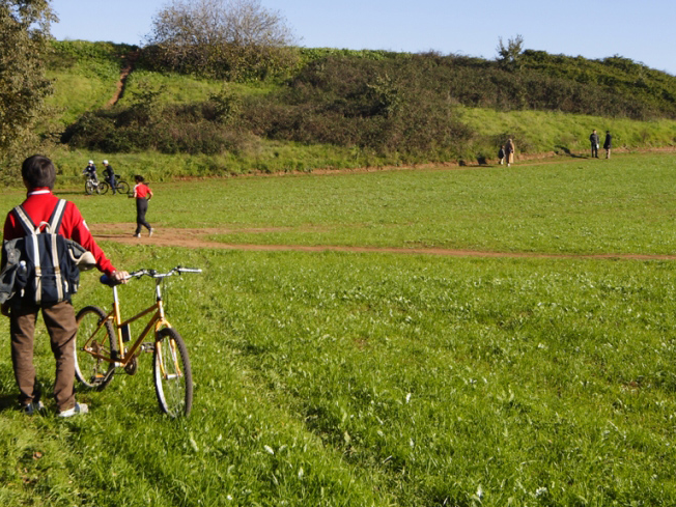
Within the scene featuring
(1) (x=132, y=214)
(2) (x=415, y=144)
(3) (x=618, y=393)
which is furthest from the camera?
(2) (x=415, y=144)

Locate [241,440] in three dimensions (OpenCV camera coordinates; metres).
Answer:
(-0.79, 1.53, 5.77)

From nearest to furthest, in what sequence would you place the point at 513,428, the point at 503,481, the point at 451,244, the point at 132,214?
1. the point at 503,481
2. the point at 513,428
3. the point at 451,244
4. the point at 132,214

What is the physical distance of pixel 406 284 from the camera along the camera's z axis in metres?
13.3

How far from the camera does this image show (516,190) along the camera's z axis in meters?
34.0

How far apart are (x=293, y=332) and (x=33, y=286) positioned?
4.49 meters

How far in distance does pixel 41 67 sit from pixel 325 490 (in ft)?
57.2

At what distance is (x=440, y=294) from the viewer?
12.3 metres

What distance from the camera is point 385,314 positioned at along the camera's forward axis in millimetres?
10962

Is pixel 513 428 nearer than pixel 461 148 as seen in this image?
Yes

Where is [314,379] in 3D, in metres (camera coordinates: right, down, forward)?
(-0.25, 1.35, 7.55)

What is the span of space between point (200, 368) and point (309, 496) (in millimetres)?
2868

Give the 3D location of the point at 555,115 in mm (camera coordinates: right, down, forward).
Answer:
(16889, -10735, 55557)

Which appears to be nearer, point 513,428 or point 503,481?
point 503,481

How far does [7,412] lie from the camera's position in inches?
237

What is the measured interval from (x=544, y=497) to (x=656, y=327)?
605 cm

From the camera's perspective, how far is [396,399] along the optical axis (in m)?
6.89

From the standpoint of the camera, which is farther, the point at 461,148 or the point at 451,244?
the point at 461,148

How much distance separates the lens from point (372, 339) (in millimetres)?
9462

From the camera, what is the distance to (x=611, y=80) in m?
65.5

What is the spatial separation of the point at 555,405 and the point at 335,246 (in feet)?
43.0

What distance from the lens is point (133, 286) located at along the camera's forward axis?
12186mm

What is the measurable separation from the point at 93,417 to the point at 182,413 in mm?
777
